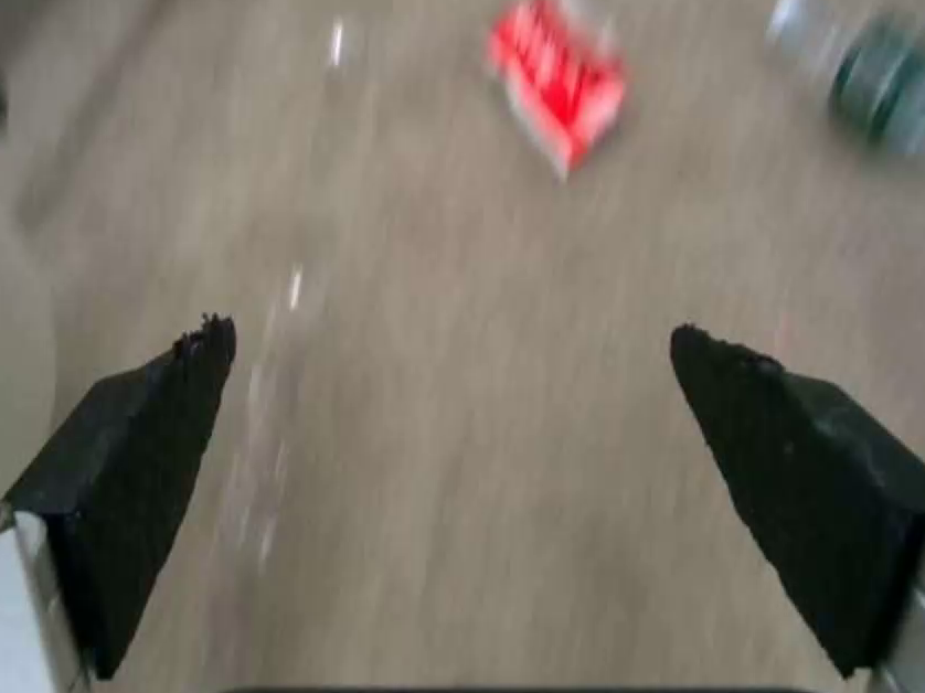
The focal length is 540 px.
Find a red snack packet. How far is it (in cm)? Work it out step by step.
Location: (556, 80)
Opposite edges: (505, 12), (603, 134)
Span in pixels = sqrt((603 - 505)^2 + (134 - 12)^2) = 156 px
Physical span ≈ 15.4 cm
Distance from the camera = focal length * physical span / span in pixels = 540 * 15.4 / 156 = 53.3 cm
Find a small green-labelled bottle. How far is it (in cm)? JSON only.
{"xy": [869, 85], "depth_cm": 42.7}
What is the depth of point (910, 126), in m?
0.413
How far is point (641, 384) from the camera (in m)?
0.394
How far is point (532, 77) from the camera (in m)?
0.526
